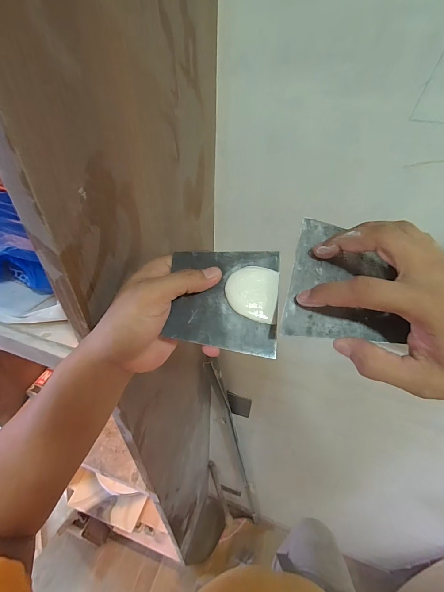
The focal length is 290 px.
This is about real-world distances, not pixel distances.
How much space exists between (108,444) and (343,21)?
85.3 centimetres

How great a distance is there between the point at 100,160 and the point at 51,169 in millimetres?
47

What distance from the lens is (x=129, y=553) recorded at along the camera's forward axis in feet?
5.105

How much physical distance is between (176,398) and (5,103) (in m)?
0.529

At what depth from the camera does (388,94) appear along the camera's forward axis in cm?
34.8

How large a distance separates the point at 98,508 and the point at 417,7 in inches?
54.30

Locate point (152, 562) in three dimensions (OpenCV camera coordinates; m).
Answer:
(-0.369, 1.412, 1.551)

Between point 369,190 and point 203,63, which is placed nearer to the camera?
point 203,63

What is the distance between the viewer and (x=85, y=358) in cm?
24.3

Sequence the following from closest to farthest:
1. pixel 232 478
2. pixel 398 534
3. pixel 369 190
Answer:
pixel 369 190 < pixel 398 534 < pixel 232 478

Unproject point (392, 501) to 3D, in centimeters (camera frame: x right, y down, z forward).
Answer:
(64.6, 78.2, 111.1)

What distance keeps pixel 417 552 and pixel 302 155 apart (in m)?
1.522

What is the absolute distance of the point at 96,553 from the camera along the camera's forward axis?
1.548 m

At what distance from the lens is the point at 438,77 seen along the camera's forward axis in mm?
325

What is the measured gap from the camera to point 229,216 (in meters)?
0.513

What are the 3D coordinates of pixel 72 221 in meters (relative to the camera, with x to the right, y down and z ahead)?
(-0.109, -0.055, 0.213)

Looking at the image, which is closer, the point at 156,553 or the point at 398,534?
the point at 398,534

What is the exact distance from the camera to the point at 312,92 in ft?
1.229

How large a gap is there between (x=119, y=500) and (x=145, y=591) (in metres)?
0.954

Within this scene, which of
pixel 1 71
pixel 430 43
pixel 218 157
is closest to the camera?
pixel 1 71

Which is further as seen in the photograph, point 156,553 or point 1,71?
point 156,553

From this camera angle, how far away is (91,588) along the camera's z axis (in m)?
1.482

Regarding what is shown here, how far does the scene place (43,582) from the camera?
56.62 inches
